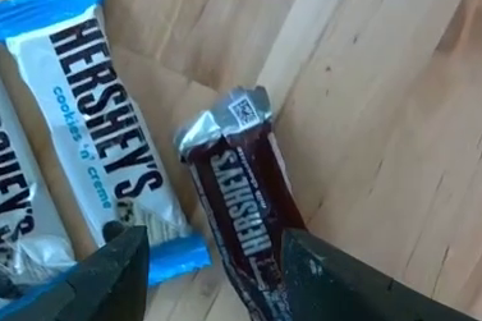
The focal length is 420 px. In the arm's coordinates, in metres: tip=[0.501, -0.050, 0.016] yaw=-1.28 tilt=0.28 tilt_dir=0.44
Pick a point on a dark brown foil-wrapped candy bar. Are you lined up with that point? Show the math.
Dark brown foil-wrapped candy bar: pixel (225, 140)
Where the gripper would land: (218, 238)
Offset right in the image ≈ 0.002 m
Offset up in the image ≈ 0.029 m
Image right, in the arm's axes = (cos(yaw), sin(yaw)) = (cos(-1.28), sin(-1.28)) = (0.287, -0.958)
Image up, in the arm's axes = (-sin(yaw), cos(yaw)) = (0.958, 0.287)
Move = offset right × image right + offset up × image up = 0.002 × (0.287, -0.958) + 0.029 × (0.958, 0.287) = (0.028, 0.006) m
Goal = tip + move = (0.501, -0.050) + (0.028, 0.006) = (0.529, -0.044) m
Length of the move = √(0.028² + 0.006²) = 0.029 m
Lined up (within 0.02 m)? 0.029 ≥ 0.02, so no
